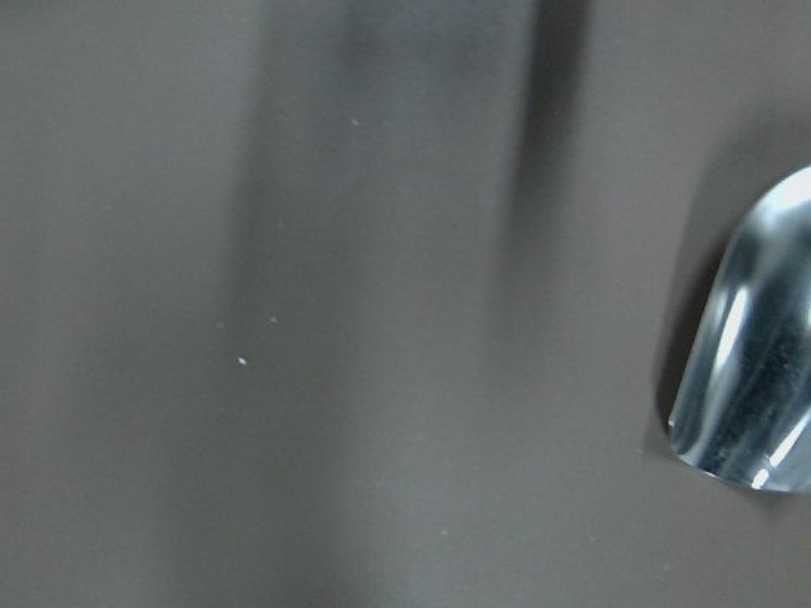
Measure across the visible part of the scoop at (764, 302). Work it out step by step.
Real size ≈ 12.7 cm
Endpoints: (764, 196), (764, 490)
Size in pixels = 490 - 196 = 294 px
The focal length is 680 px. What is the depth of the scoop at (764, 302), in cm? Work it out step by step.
Depth = focal length · real size / size in pixels = 680 · 12.7 / 294 = 29.4 cm
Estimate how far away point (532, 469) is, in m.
0.310
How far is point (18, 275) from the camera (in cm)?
30.8
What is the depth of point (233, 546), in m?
0.310
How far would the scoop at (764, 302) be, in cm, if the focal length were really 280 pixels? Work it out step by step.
Depth = focal length · real size / size in pixels = 280 · 12.7 / 294 = 12.1 cm
